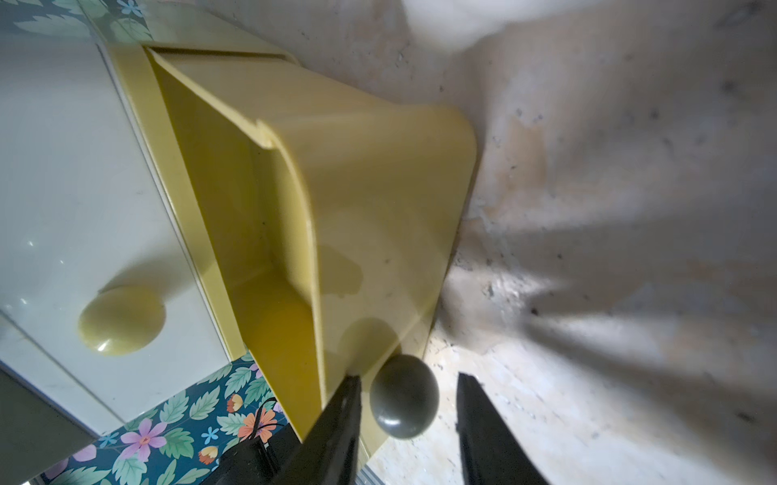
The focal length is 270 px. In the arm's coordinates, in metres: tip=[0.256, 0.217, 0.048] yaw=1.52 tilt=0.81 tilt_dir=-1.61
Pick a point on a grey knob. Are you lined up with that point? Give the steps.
Grey knob: at (406, 391)
Going straight down, the gripper lands at: (402, 391)
Offset right in the image ≈ 0.001 m
Offset up in the image ≈ -0.001 m
Image right, in the arm's axes = (cos(yaw), sin(yaw)) = (cos(1.52), sin(1.52)) = (0.051, 0.999)
Image up, in the arm's axes = (-sin(yaw), cos(yaw)) = (-0.999, 0.051)
Move = offset right · image right + offset up · image up = 0.001 · (0.051, 0.999) + (-0.001) · (-0.999, 0.051) = (0.001, 0.001) m
Goal = tip + move = (0.256, 0.217) + (0.001, 0.001) = (0.257, 0.218) m
Distance to move = √(0.001² + 0.001²) = 0.001 m
Lined up (within 0.02 m)? 0.001 < 0.02, so yes
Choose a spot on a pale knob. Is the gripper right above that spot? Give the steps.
Pale knob: at (122, 319)
Going straight down, the gripper lands at: (402, 391)
Offset right in the image ≈ -0.107 m
Offset up in the image ≈ 0.003 m
Image right, in the arm's axes = (cos(yaw), sin(yaw)) = (cos(1.52), sin(1.52)) = (0.051, 0.999)
Image up, in the arm's axes = (-sin(yaw), cos(yaw)) = (-0.999, 0.051)
Move = offset right · image right + offset up · image up = -0.107 · (0.051, 0.999) + 0.003 · (-0.999, 0.051) = (-0.008, -0.107) m
Goal = tip + move = (0.256, 0.217) + (-0.008, -0.107) = (0.248, 0.110) m
Distance to move = √((-0.008)² + (-0.107)²) = 0.107 m
Lined up (within 0.02 m)? 0.107 ≥ 0.02, so no
